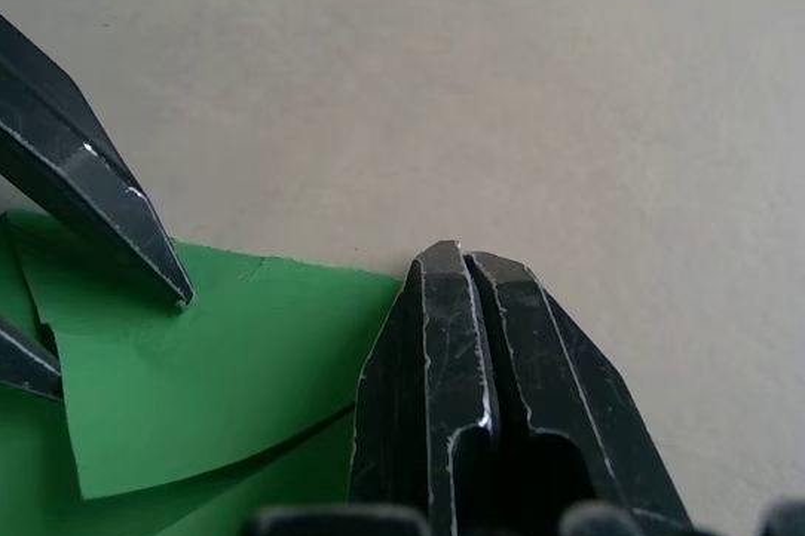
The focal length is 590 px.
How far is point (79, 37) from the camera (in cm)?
13.6
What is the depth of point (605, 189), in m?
0.112
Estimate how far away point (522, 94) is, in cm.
12.6
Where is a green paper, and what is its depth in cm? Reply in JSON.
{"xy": [174, 398], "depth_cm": 8.9}
